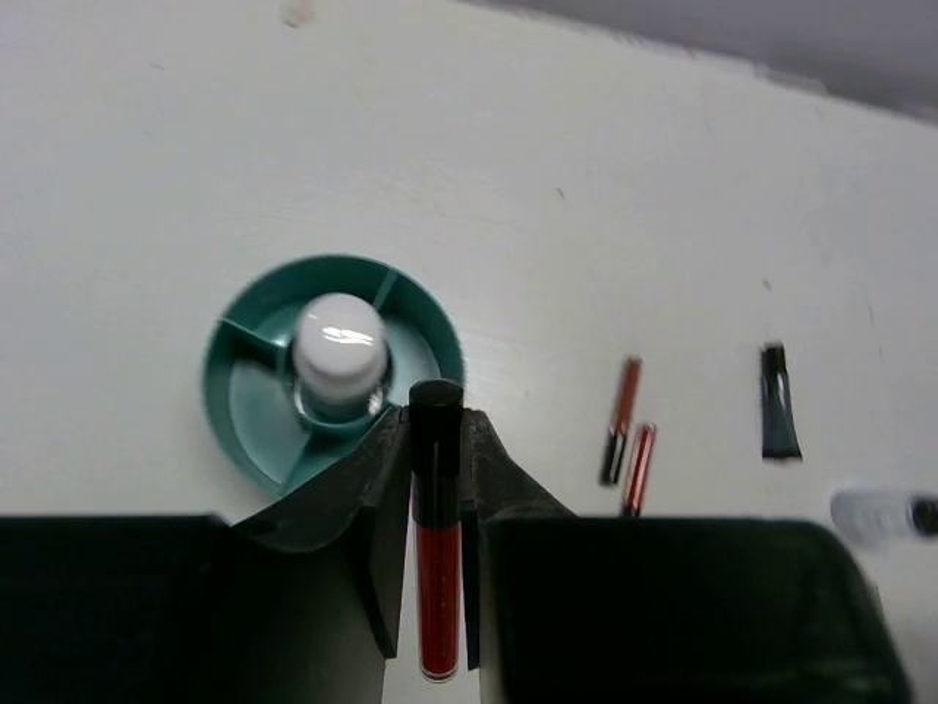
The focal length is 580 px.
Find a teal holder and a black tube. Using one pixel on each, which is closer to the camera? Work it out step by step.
Teal holder: pixel (282, 446), depth ~ 38.4 cm
Black tube: pixel (780, 440), depth ~ 46.8 cm
Comparison: 38.4 < 46.8
Answer: teal holder
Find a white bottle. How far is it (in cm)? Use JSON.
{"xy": [871, 517], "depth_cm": 44.3}
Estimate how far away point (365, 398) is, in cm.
27.9
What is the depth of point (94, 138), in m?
0.42
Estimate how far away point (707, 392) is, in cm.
47.8
